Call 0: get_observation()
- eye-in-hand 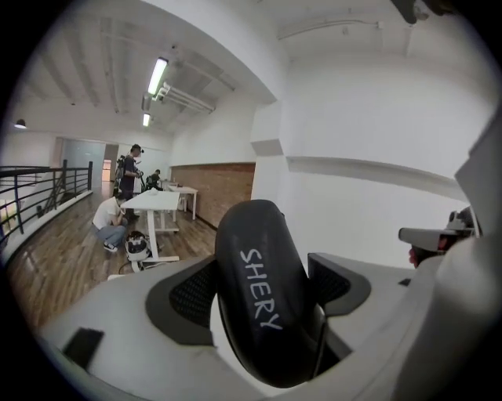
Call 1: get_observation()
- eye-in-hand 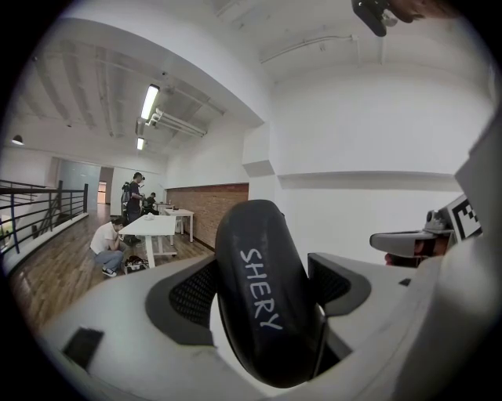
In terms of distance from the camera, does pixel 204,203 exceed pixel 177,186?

No.

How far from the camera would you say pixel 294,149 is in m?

Approximately 1.22 meters.

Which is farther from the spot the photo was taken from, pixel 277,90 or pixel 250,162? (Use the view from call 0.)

Pixel 250,162, it's more distant.

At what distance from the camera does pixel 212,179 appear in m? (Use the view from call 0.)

About 2.38 meters from the camera.

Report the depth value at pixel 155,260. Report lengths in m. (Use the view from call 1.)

I'd estimate 1.47 meters.

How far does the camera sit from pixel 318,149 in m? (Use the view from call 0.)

It's 1.03 meters away.

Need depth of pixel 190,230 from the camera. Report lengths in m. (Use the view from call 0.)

Approximately 2.05 meters.

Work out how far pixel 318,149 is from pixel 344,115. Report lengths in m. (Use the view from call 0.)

The distance is about 0.46 meters.

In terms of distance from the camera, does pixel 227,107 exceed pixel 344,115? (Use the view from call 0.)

Yes.

